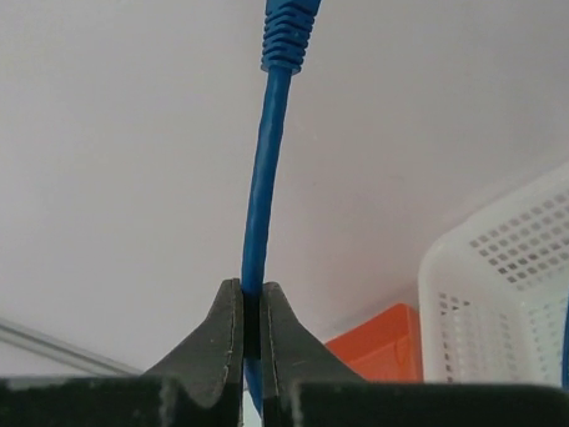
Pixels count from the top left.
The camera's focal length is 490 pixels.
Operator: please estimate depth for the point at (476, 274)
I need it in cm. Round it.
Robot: approx. 48 cm
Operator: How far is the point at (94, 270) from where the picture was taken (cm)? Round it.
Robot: approx. 65 cm
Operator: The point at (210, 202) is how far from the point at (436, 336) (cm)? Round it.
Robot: approx. 26 cm
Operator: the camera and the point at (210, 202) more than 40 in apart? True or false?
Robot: false
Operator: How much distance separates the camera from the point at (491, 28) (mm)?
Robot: approx. 347 mm
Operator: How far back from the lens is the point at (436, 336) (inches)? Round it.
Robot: approx. 17 in
